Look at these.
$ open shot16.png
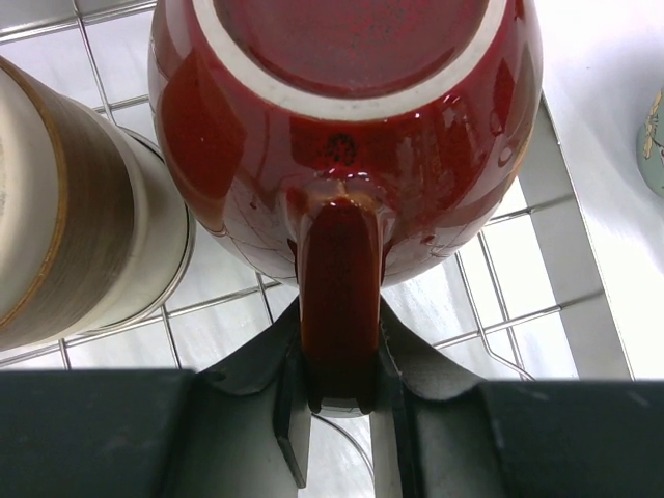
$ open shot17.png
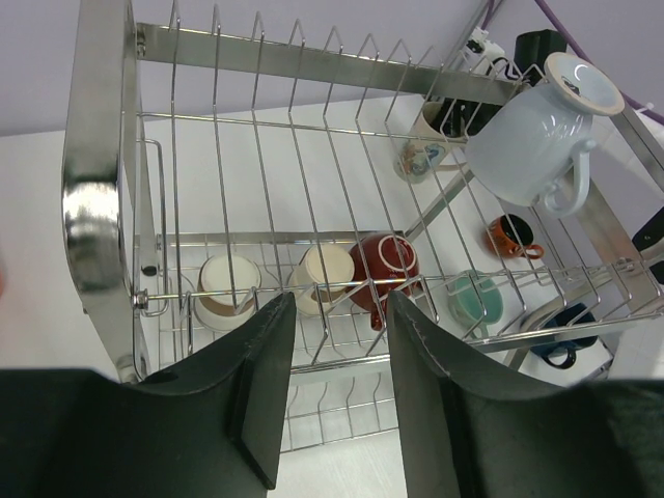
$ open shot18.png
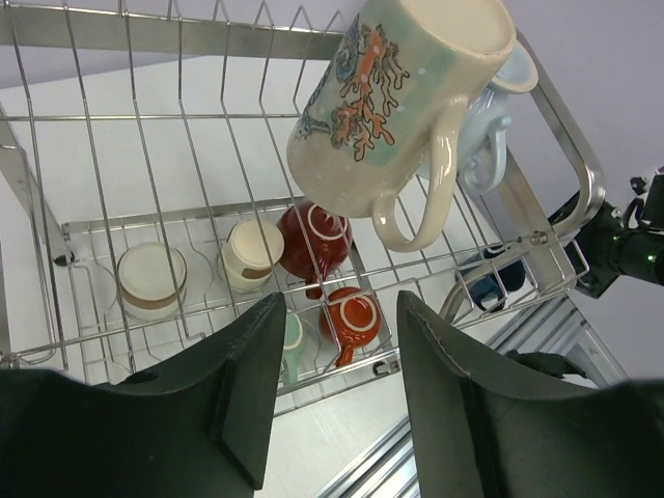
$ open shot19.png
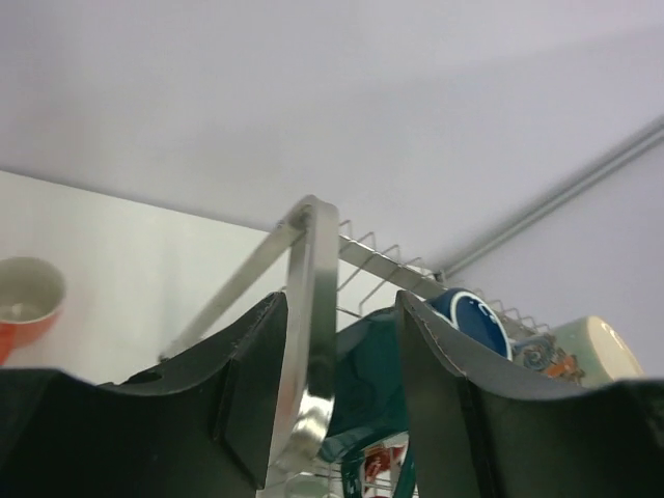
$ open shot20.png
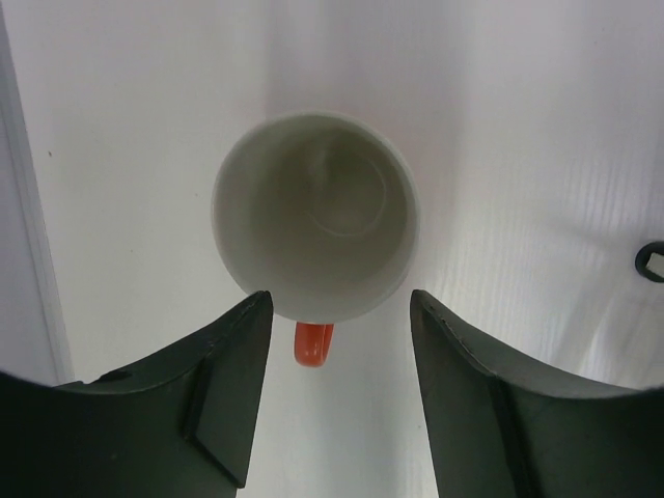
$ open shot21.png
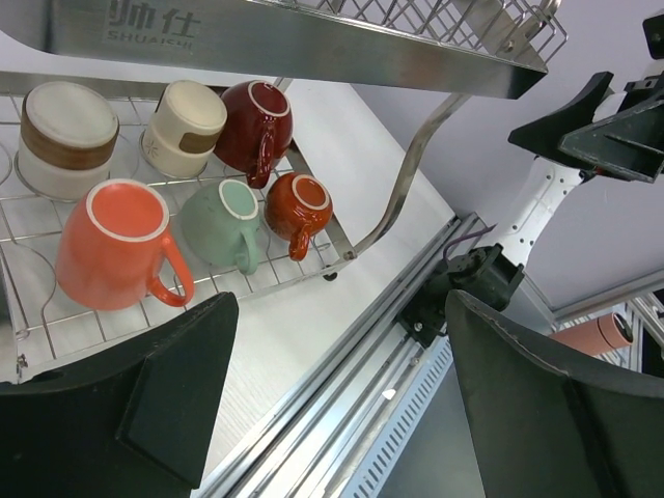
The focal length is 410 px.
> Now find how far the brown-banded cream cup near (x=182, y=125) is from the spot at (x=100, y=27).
Best guess: 0.311 metres.
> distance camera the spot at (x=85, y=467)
The spot at (x=85, y=467) sits about 0.065 metres away.
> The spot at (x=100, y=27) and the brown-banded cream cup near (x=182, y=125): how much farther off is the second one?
About 0.291 metres.
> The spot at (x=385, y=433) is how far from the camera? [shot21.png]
The depth is 0.514 metres.
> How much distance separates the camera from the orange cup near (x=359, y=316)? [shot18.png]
0.523 metres from the camera.
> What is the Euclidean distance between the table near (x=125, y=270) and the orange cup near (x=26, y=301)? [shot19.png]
About 0.154 metres apart.
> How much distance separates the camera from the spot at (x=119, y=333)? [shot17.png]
Approximately 0.192 metres.
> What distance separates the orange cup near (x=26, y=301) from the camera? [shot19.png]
Roughly 0.469 metres from the viewpoint.
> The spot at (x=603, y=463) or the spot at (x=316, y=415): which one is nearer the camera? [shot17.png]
The spot at (x=603, y=463) is in front.
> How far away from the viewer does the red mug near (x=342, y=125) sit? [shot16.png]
I'd estimate 0.073 metres.
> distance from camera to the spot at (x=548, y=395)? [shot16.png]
The depth is 0.032 metres.
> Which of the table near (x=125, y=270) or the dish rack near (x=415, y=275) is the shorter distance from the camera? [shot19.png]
The dish rack.
